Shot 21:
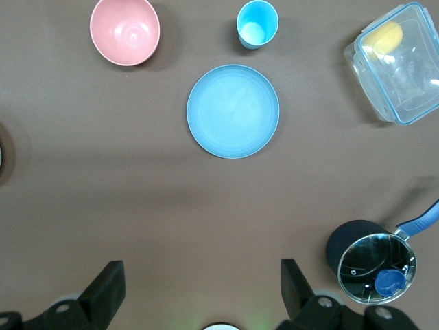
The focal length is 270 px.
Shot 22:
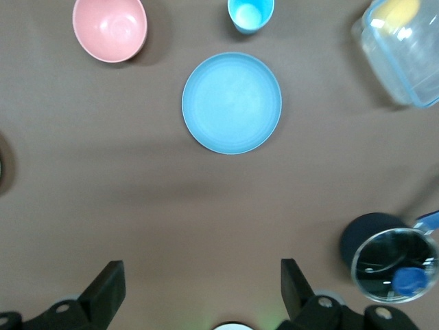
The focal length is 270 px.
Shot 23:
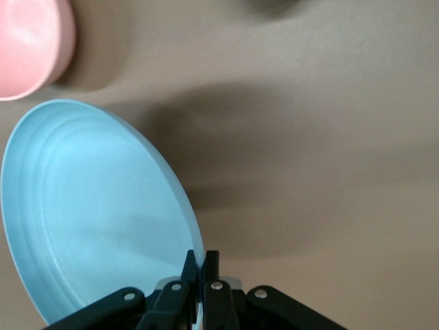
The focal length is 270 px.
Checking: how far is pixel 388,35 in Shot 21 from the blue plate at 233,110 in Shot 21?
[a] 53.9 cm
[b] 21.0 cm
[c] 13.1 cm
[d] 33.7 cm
d
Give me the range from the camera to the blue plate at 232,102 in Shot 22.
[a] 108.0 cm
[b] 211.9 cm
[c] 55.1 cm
c
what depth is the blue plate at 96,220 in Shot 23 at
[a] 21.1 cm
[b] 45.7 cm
a
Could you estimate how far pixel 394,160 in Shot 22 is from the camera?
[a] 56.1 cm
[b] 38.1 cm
a
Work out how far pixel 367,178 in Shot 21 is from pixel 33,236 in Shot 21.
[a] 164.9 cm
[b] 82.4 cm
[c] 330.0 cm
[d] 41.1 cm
b
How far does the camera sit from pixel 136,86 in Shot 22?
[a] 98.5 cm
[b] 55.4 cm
b
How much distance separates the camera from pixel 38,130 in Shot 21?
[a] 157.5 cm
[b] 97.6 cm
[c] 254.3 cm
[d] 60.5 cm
d
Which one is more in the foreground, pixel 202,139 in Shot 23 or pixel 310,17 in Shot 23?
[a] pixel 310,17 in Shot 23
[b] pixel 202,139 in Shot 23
a
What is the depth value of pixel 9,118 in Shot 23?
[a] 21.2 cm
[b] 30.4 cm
b
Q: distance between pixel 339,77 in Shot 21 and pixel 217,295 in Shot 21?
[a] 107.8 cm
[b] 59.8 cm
b
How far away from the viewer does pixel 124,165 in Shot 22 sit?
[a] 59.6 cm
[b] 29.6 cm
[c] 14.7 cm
a
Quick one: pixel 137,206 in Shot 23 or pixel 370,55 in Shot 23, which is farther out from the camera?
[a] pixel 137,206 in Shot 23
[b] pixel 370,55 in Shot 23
b
